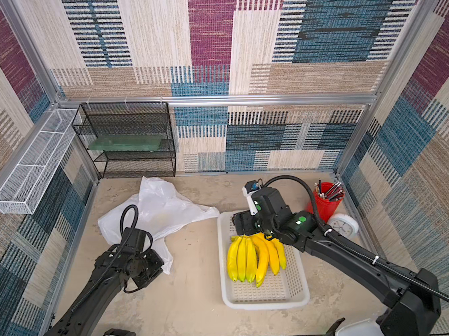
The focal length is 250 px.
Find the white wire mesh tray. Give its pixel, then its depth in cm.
(43, 166), 72.1 cm
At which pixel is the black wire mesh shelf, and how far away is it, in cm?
(125, 139), 107.7 cm
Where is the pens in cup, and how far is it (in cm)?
(336, 192), 96.5 cm
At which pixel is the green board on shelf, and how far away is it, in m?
(145, 143), 1.089 m
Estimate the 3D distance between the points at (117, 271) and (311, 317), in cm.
63.6
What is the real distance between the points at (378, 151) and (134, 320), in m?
1.084
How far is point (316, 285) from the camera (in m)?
0.888
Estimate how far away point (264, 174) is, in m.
1.247
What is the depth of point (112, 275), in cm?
54.7
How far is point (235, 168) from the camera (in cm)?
126.5
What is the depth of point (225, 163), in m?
1.241
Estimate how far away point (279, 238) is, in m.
0.573
